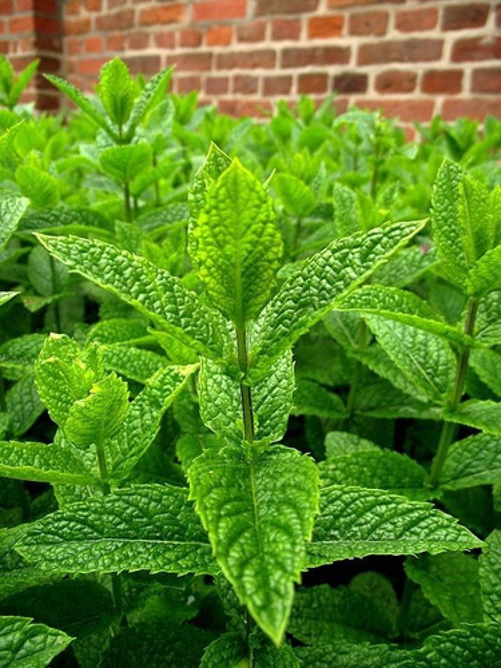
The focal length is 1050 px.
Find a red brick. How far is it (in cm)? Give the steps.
Position in the image: (400, 51)
Endpoints: (358, 55), (441, 48)
Size in the image = √((441 − 358)² + (55 − 48)²) = 83 px
Actual size ≈ 21.5 cm
Distance = focal length × actual size / size in the image = 1050 × 21.5 / 83 = 272.0 cm
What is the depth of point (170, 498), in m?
0.73
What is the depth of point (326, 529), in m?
0.72
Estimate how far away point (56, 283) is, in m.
1.10
